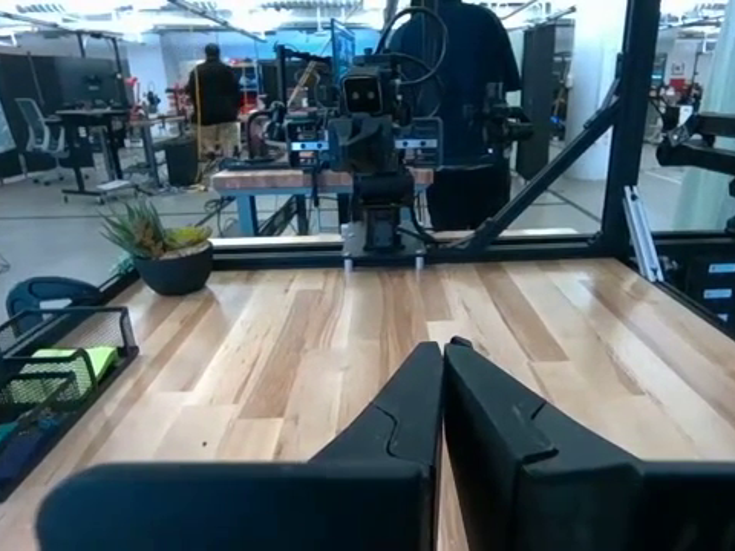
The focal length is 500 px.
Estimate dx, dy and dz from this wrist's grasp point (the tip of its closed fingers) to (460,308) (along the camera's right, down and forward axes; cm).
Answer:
(9.7, 2.0, 49.7)

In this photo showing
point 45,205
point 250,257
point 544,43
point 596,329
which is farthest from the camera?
point 45,205

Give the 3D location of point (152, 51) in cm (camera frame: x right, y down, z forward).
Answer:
(-193.2, -202.6, 461.8)

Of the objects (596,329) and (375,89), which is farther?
(375,89)

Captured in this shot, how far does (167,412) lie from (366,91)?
41.1 cm

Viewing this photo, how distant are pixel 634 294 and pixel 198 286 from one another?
58.3 centimetres

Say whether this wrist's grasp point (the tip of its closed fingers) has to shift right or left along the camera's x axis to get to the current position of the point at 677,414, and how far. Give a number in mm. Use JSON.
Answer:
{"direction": "right", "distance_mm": 235}

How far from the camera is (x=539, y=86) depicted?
4.211 m

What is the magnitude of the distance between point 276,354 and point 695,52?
5.244 metres

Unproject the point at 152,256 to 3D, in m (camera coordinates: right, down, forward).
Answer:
(-0.277, -0.025, 0.663)

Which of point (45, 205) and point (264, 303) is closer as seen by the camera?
point (264, 303)

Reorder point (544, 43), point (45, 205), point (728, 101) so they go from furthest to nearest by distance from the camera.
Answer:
1. point (45, 205)
2. point (544, 43)
3. point (728, 101)

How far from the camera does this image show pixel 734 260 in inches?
28.97

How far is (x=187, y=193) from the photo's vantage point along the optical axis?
4.463 metres

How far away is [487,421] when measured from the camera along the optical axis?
0.229 ft

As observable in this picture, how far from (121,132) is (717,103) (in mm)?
4686

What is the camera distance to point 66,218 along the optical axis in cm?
435.3

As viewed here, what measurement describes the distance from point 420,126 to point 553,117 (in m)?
4.585

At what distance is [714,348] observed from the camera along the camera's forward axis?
0.476 metres

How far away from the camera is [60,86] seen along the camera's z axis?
4.510 metres

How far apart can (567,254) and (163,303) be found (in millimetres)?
590

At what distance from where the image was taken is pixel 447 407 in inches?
3.43

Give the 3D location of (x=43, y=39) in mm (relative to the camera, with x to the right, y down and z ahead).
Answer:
(-2750, -2017, 4421)

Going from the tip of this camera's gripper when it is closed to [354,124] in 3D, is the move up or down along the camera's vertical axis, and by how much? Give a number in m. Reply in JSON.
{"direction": "up", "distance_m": 0.201}

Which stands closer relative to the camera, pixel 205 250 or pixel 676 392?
pixel 676 392

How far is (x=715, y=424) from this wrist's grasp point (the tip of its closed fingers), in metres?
0.378

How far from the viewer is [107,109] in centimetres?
458.4
